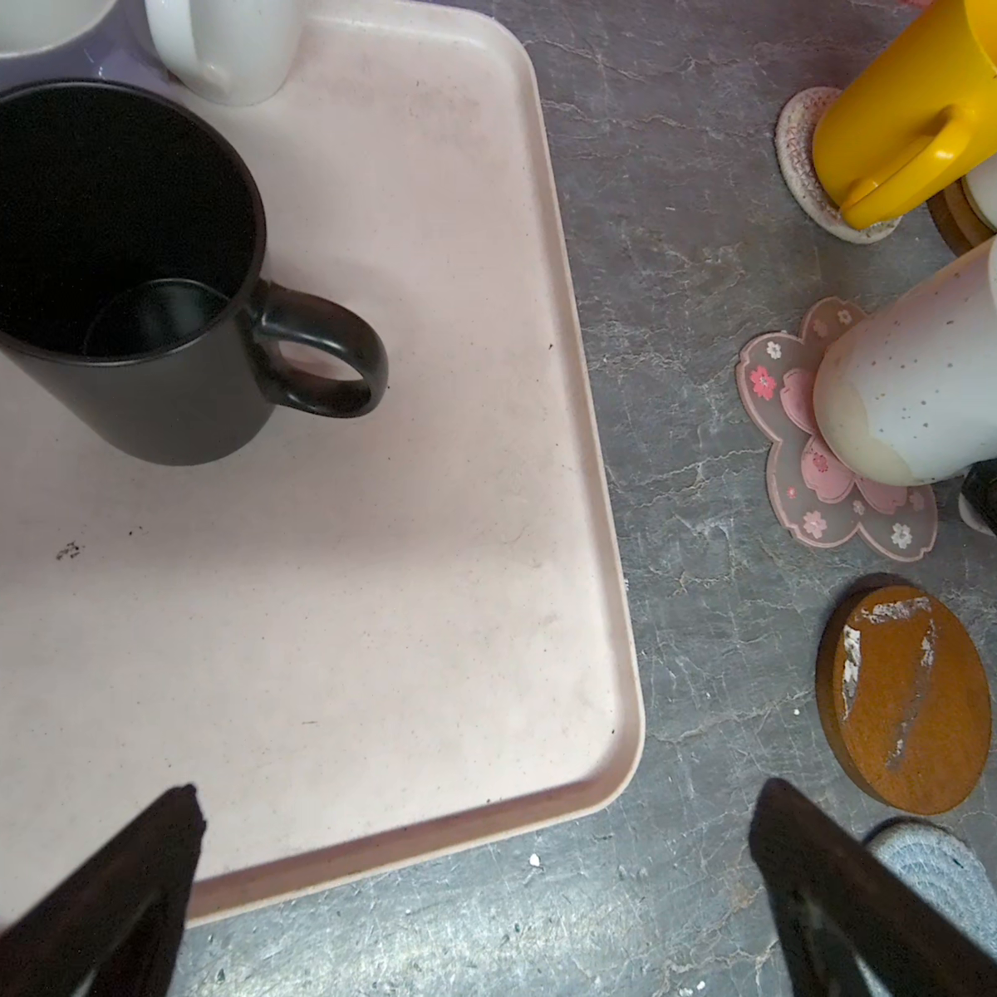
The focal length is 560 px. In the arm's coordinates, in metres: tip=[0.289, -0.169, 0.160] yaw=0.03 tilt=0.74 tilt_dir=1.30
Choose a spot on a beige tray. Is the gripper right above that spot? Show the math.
Beige tray: pixel (325, 625)
Where the gripper would land: (376, 712)
Gap right in the picture ≈ -0.022 m
Gap up in the picture ≈ 0.033 m
Picture right, in the arm's axes = (cos(yaw), sin(yaw)) = (cos(0.03), sin(0.03)) = (1.000, 0.030)
Picture up, in the arm's axes = (-sin(yaw), cos(yaw)) = (-0.030, 1.000)
Move = gap right × picture right + gap up × picture up = -0.022 × (1.000, 0.030) + 0.033 × (-0.030, 1.000) = (-0.023, 0.032) m
New position = tip + move = (0.289, -0.169) + (-0.023, 0.032) = (0.266, -0.137) m
Distance to move = √((-0.023)² + 0.032²) = 0.039 m
Lined up (within 0.02 m)? 0.039 ≥ 0.02, so no
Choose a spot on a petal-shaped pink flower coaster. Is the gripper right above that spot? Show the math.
Petal-shaped pink flower coaster: pixel (828, 503)
Where the gripper would land: (376, 712)
Gap right in the picture ≈ 0.252 m
Gap up in the picture ≈ 0.096 m
Picture right, in the arm's axes = (cos(yaw), sin(yaw)) = (cos(0.03), sin(0.03)) = (1.000, 0.030)
Picture up, in the arm's axes = (-sin(yaw), cos(yaw)) = (-0.030, 1.000)
Move = gap right × picture right + gap up × picture up = 0.252 × (1.000, 0.030) + 0.096 × (-0.030, 1.000) = (0.249, 0.104) m
New position = tip + move = (0.289, -0.169) + (0.249, 0.104) = (0.538, -0.065) m
Distance to move = √(0.249² + 0.104²) = 0.270 m
Lined up (within 0.02 m)? 0.270 ≥ 0.02, so no
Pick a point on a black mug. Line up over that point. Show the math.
Black mug: pixel (86, 202)
Where the gripper would land: (376, 712)
Gap right in the picture ≈ -0.108 m
Gap up in the picture ≈ 0.159 m
Picture right, in the arm's axes = (cos(yaw), sin(yaw)) = (cos(0.03), sin(0.03)) = (1.000, 0.030)
Picture up, in the arm's axes = (-sin(yaw), cos(yaw)) = (-0.030, 1.000)
Move = gap right × picture right + gap up × picture up = -0.108 × (1.000, 0.030) + 0.159 × (-0.030, 1.000) = (-0.113, 0.156) m
New position = tip + move = (0.289, -0.169) + (-0.113, 0.156) = (0.176, -0.013) m
Distance to move = √((-0.113)² + 0.156²) = 0.193 m
Lined up to begin with (within 0.02 m)? 0.193 ≥ 0.02, so no
